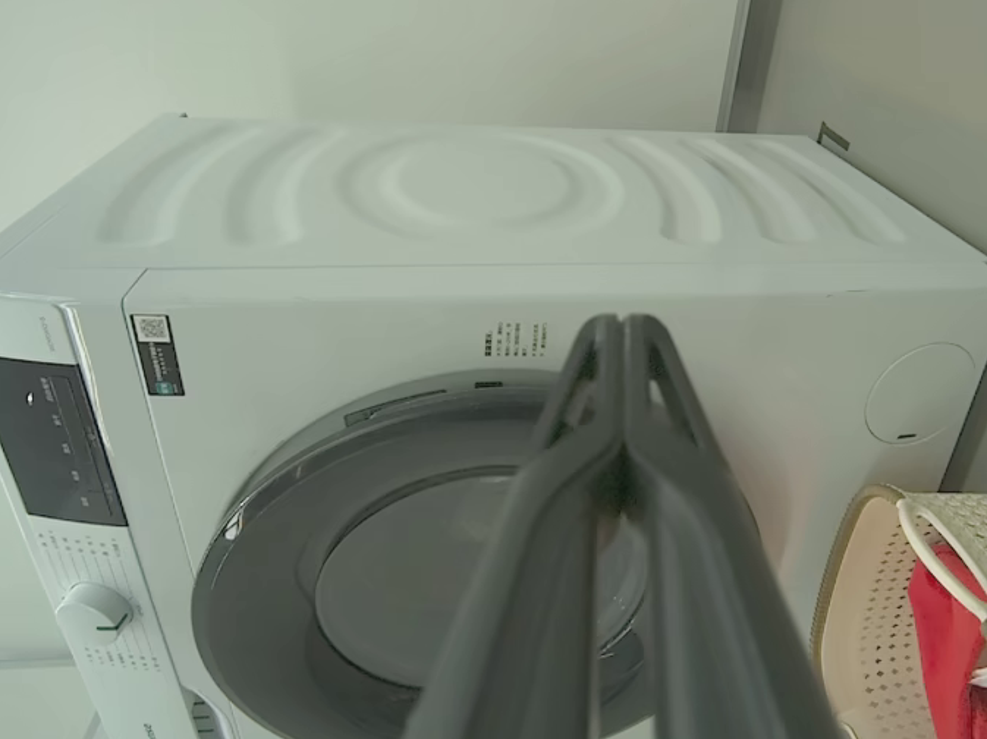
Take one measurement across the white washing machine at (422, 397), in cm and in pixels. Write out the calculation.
Actual size ≈ 68.5 cm
Edges: (29, 543), (921, 214)
Size in the image = √((921 − 29)² + (543 − 214)²) = 951 px
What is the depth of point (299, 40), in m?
0.876
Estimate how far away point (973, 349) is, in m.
0.548
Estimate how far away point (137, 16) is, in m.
0.833
